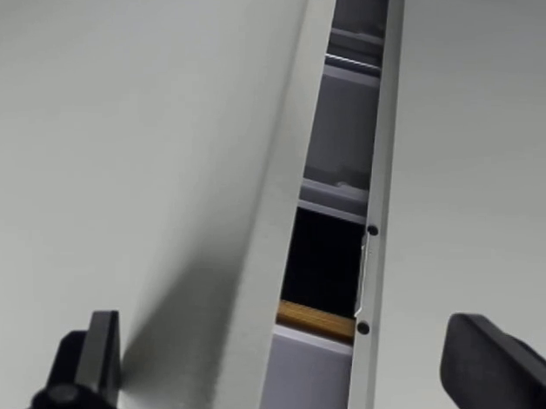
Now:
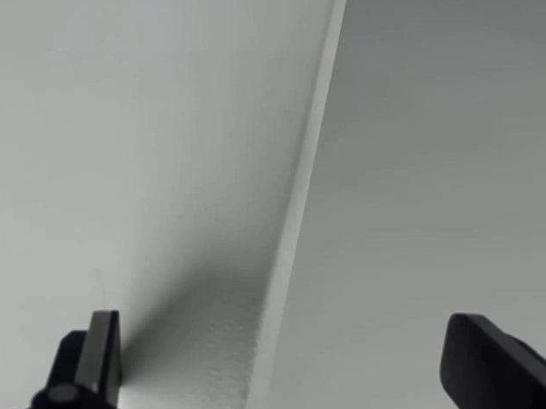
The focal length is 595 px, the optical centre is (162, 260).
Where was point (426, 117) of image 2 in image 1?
[495, 198]
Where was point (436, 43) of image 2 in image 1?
[497, 119]
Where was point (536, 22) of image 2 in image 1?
out of view
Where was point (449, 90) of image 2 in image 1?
[514, 167]
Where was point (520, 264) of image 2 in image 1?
out of view
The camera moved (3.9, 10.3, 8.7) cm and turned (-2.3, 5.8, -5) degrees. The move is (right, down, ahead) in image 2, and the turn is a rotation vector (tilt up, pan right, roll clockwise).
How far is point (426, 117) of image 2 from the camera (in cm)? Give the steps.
Match in image 1: (495, 198)
Lens distortion: small
Corrected for the turn = (495, 198) rotated by (2.3, -5.8, 5) degrees = (426, 203)
Shift in y = 203 - 117 = 86 px
Pixels from centre = 203 - 260 = -57 px
Depth = (focal length × move down - pixels from centre × move ahead) / shift = (595 × 10.3 - (-57) × 8.7) / 86 = (6128.5 - (-495.9)) / 86 = 6624.4 / 86 = 77.0 cm
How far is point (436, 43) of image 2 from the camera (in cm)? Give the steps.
Match in image 1: (497, 119)
Lens distortion: small
Corrected for the turn = (497, 119) rotated by (2.3, -5.8, 5) degrees = (436, 127)
Shift in y = 127 - 43 = 84 px
Pixels from centre = 127 - 260 = -133 px
Depth = (focal length × move down - pixels from centre × move ahead) / shift = (595 × 10.3 - (-133) × 8.7) / 84 = (6128.5 - (-1157.1)) / 84 = 7285.6 / 84 = 86.7 cm
